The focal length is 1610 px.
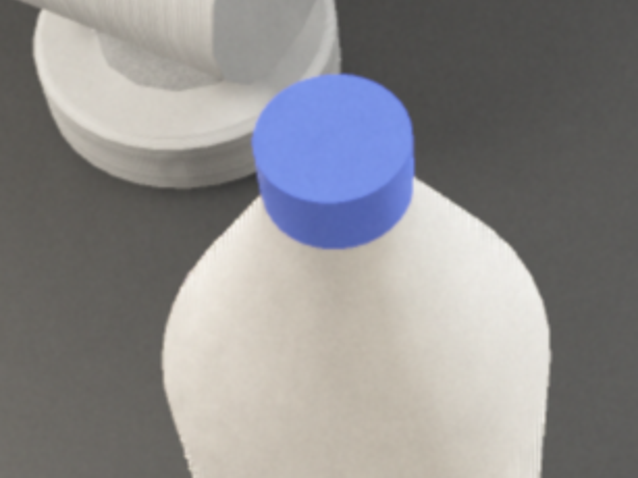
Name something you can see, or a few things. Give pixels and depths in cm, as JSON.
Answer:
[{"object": "bottle", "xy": [362, 406], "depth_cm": 32.9}]

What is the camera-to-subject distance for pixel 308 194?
29.5 centimetres

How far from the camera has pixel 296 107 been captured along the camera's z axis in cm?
30.7

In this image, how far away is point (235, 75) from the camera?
623 mm

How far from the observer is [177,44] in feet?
1.990

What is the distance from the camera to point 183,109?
0.661 metres

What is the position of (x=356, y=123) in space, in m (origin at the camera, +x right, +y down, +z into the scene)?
(0.007, -0.022, 0.303)

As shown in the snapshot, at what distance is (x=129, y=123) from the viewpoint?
2.161 feet

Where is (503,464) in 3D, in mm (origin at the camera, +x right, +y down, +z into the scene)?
(40, 49, 351)

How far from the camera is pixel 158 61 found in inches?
25.64

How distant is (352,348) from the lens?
322 mm
